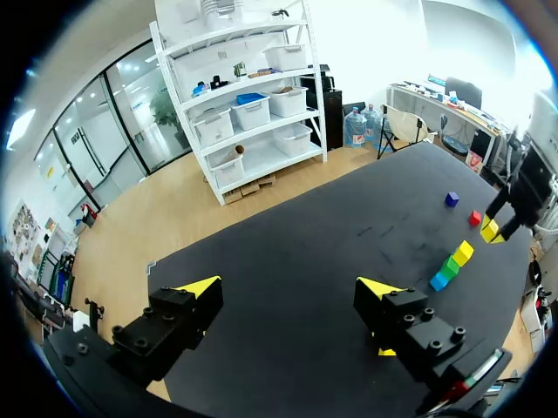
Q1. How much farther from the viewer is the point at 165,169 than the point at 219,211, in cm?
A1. ~85cm

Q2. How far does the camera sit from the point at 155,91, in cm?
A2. ~170cm

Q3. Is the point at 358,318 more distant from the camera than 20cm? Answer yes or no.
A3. yes

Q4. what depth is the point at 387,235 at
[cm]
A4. ~36cm

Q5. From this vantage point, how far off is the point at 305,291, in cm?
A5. ~31cm

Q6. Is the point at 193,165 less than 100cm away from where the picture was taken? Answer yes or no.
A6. no

